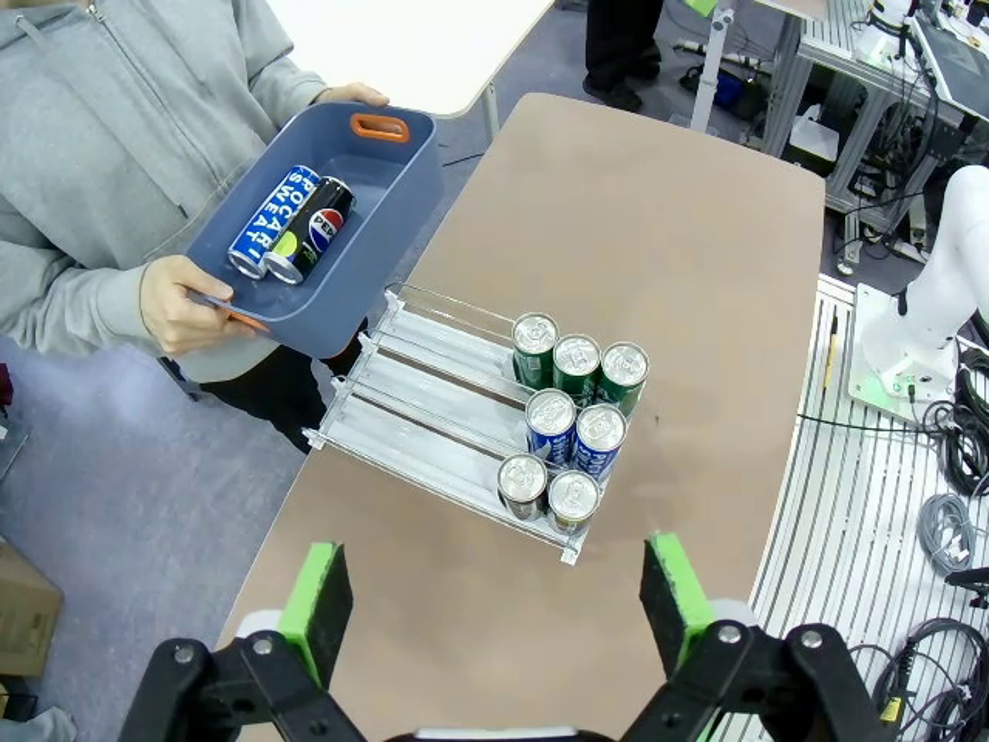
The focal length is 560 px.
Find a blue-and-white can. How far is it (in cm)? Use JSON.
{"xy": [550, 410], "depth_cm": 56.9}
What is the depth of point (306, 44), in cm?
117.8
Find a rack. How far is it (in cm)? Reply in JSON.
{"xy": [427, 408], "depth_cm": 72.7}
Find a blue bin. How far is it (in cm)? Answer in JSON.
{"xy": [379, 150], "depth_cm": 62.2}
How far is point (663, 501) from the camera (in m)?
0.66
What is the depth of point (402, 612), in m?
0.62
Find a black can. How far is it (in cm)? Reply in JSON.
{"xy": [320, 217], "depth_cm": 55.4}
